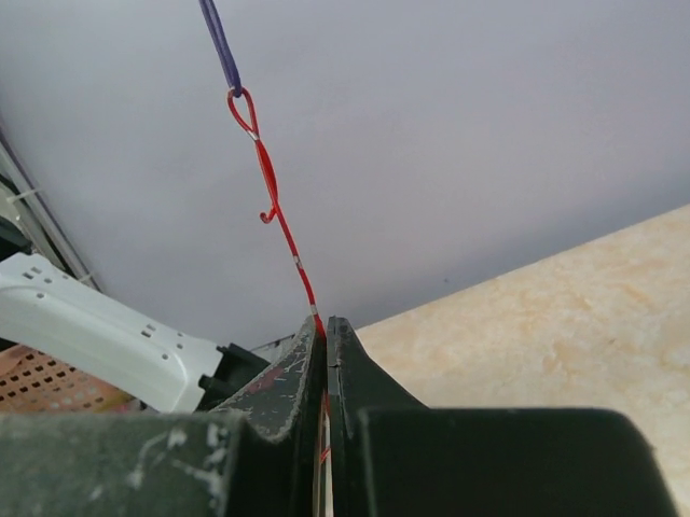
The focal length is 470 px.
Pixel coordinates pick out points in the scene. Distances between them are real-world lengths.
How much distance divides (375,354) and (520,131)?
0.37 meters

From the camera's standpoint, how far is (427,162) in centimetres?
66.4

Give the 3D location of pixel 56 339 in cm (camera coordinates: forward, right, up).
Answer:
(37.5, -23.5, -6.6)

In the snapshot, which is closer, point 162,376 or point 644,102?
point 162,376

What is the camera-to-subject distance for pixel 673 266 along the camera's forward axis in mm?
536

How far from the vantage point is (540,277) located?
627mm

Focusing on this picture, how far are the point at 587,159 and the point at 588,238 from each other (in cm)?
11.9

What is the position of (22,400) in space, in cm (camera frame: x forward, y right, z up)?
(73.0, -51.4, -22.5)

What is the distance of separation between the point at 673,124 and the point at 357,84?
44.8 cm

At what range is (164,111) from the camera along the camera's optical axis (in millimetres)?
622

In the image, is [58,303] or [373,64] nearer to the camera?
[58,303]

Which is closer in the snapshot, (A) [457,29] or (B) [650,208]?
(A) [457,29]

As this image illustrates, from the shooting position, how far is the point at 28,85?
23.70 inches

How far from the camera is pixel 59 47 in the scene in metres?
0.58

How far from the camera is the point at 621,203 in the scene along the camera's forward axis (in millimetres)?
687

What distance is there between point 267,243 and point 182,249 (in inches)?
5.06

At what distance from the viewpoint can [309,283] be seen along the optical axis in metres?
0.72

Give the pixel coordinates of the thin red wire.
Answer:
(274, 205)
